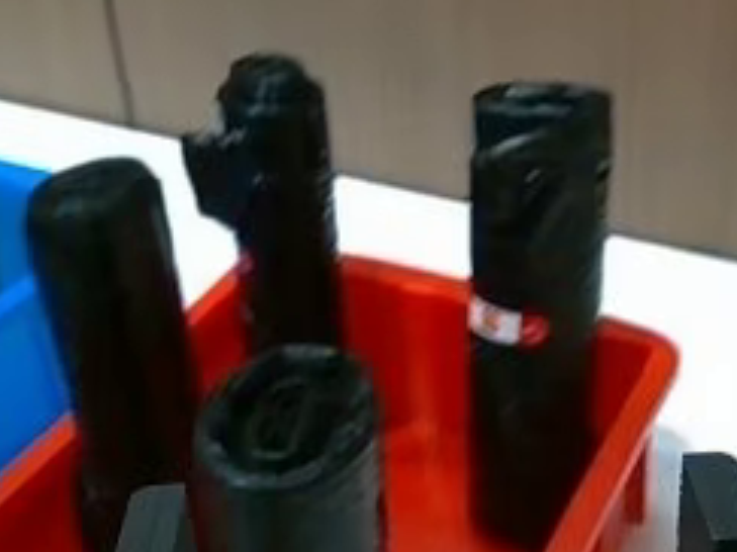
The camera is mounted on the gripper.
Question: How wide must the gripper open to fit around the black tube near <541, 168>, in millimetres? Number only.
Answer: 41

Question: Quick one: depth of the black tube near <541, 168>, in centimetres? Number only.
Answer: 36.9

